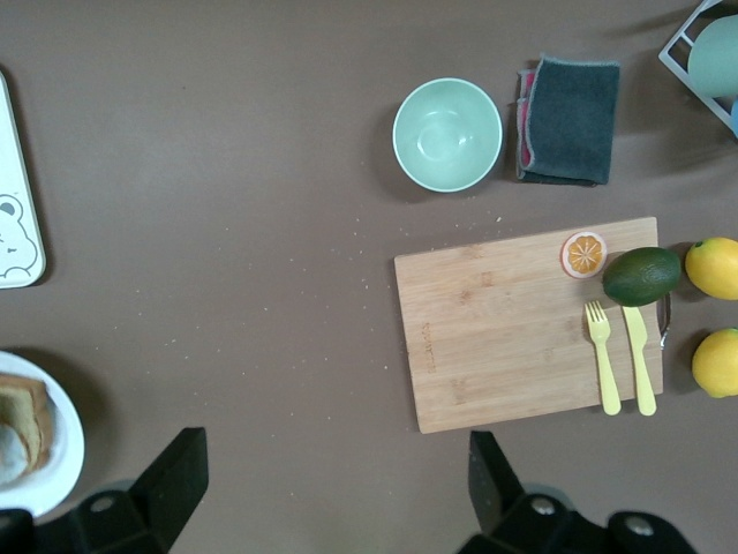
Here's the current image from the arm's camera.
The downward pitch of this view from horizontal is 80 deg.
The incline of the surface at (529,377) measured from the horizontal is 1 deg.
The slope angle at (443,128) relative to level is 12 deg.
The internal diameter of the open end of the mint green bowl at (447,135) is 4.3in.
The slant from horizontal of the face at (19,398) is 7 deg.
